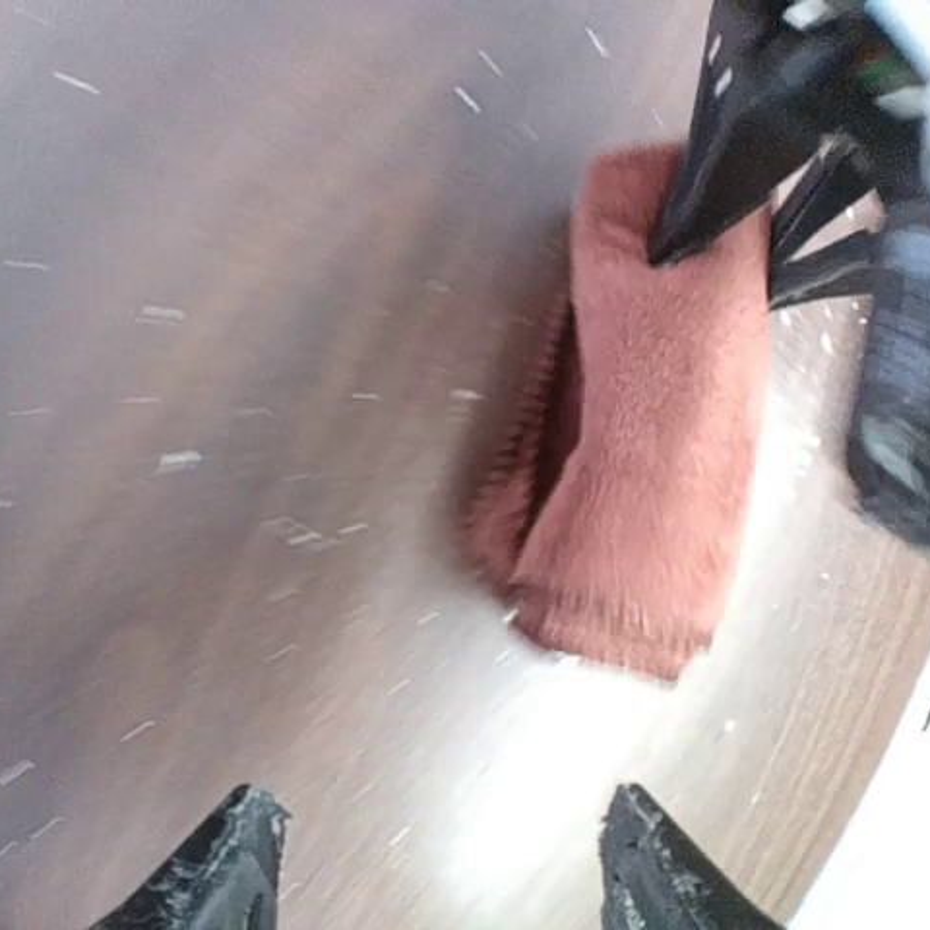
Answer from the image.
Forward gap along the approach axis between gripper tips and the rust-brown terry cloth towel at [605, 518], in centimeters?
Approximately 7.1 cm
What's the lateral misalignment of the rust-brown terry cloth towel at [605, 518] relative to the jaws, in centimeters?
Right by 3.9 cm
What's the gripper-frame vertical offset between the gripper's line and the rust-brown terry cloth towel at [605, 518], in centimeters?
Up by 1.8 cm
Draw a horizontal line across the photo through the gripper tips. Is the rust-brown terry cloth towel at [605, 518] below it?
No
